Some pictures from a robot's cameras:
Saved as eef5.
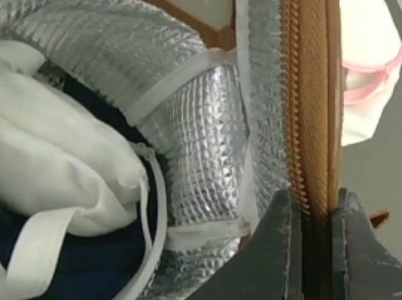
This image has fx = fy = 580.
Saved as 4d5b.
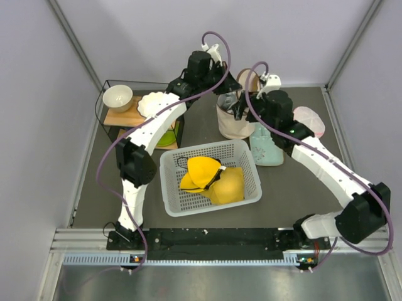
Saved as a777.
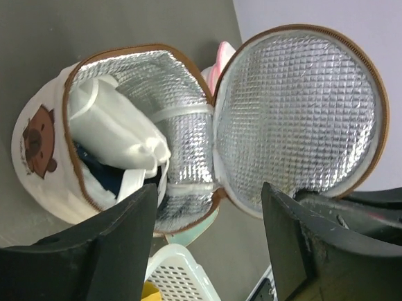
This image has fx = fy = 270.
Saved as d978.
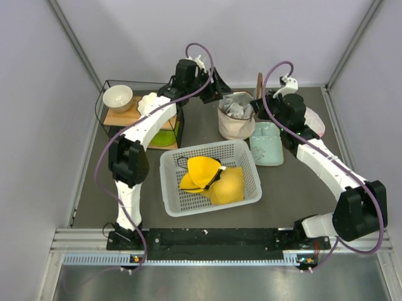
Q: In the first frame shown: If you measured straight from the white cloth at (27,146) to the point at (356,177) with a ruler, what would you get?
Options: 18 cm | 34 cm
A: 34 cm
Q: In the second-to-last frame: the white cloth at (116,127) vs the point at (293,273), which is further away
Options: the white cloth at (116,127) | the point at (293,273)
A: the white cloth at (116,127)
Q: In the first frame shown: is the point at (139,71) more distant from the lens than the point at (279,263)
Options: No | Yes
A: Yes
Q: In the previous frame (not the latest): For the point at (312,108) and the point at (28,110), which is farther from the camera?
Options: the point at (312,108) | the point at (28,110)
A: the point at (28,110)
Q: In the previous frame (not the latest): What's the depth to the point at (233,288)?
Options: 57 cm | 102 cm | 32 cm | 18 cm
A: 57 cm
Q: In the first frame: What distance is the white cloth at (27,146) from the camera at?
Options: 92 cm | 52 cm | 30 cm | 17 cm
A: 30 cm
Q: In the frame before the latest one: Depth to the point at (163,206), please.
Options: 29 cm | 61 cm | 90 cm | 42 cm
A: 29 cm
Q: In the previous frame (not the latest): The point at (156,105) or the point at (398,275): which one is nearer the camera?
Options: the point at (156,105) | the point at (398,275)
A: the point at (398,275)
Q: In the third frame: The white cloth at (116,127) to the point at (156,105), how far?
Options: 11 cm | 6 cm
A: 6 cm
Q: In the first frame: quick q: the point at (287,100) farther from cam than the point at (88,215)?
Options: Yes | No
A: No
